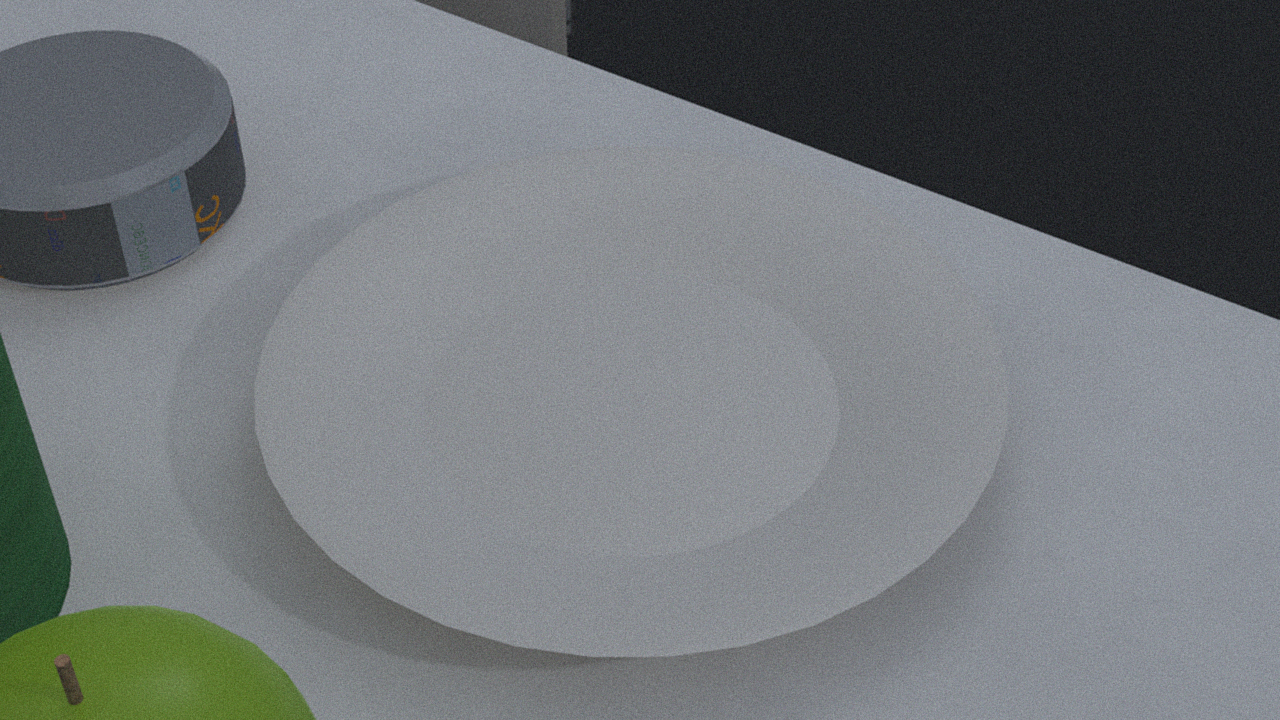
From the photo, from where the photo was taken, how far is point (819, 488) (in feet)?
1.367

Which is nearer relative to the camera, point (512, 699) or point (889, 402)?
point (512, 699)

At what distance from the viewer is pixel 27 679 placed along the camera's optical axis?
0.295m

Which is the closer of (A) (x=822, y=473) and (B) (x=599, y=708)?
(B) (x=599, y=708)

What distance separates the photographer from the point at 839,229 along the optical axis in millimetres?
476

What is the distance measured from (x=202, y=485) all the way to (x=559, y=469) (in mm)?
87

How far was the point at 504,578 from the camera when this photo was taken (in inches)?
15.26

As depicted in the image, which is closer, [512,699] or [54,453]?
[512,699]

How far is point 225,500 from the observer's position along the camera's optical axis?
421mm

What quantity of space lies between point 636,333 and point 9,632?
0.171 metres

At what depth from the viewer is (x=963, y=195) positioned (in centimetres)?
163.8

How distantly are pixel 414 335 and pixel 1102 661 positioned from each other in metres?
0.188

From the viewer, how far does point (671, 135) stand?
1.753 feet

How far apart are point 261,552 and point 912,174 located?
1319 mm

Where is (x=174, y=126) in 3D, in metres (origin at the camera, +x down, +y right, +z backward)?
(-0.063, -0.126, -0.477)

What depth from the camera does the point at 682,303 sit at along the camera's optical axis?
46.9cm

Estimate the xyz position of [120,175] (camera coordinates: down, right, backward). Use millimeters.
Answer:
(-48, -136, -461)

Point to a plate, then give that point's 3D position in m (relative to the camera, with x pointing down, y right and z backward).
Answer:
(631, 401), at (0.010, -0.002, -0.441)
